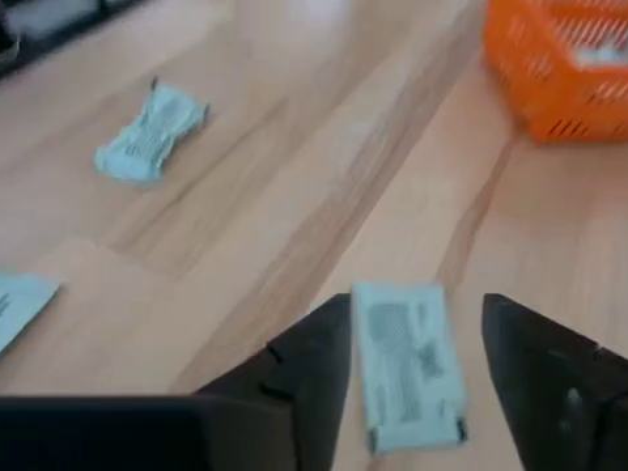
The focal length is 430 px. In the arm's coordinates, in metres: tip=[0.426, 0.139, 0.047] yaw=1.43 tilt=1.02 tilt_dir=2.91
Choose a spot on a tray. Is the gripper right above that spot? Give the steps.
Tray: pixel (610, 90)
Going straight down, the gripper lands at: (383, 377)
Error right in the picture ≈ 0.103 m
Error up in the picture ≈ 0.129 m
Picture right, in the arm's axes = (cos(yaw), sin(yaw)) = (cos(1.43), sin(1.43)) = (0.140, 0.990)
Picture up, in the arm's axes = (-sin(yaw), cos(yaw)) = (-0.990, 0.140)
Move = error right * picture right + error up * picture up = 0.103 * (0.140, 0.990) + 0.129 * (-0.990, 0.140) = (-0.113, 0.120) m
New position = tip + move = (0.426, 0.139) + (-0.113, 0.120) = (0.313, 0.259) m
Distance to move = sqrt((-0.113)^2 + 0.120^2) = 0.165 m
Lined up (within 0.02 m)? 0.165 >= 0.02, so no
